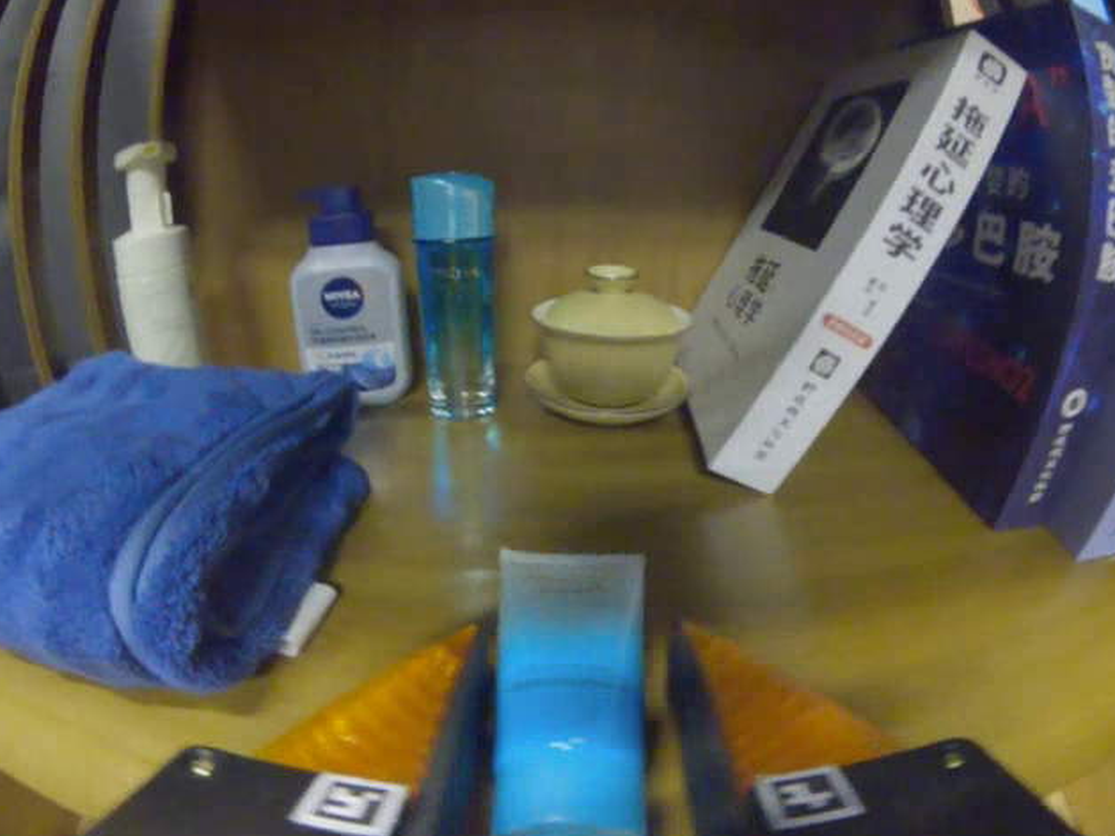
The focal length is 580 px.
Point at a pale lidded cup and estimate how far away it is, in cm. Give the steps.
Pixel: (608, 341)
Endpoints: (538, 332), (681, 348)
Apparent size = sqrt((681 - 538)^2 + (348 - 332)^2) = 144 px
Actual size: about 7.0 cm
Depth = focal length * actual size / apparent size = 580 * 7.0 / 144 = 28.2 cm
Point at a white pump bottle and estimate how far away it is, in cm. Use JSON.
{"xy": [155, 263], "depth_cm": 23.1}
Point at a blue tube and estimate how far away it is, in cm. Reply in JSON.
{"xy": [569, 705], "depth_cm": 10.5}
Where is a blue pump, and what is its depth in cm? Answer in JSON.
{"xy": [350, 306], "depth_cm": 28.7}
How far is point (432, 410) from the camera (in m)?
0.305
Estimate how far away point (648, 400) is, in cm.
29.2
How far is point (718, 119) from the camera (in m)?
0.316
